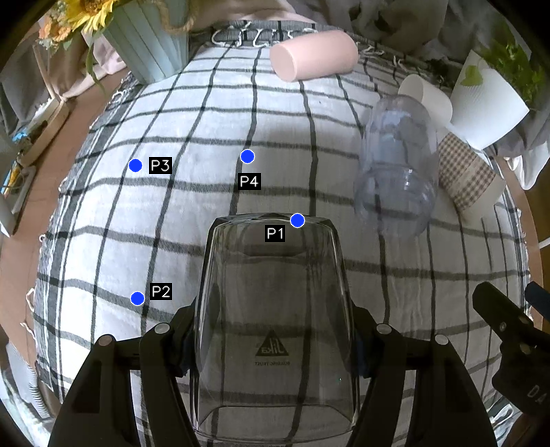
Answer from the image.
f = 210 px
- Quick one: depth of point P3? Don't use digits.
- seventeen centimetres
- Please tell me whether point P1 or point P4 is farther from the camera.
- point P4
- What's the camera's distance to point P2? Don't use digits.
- thirteen centimetres
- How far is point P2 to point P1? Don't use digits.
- thirteen centimetres
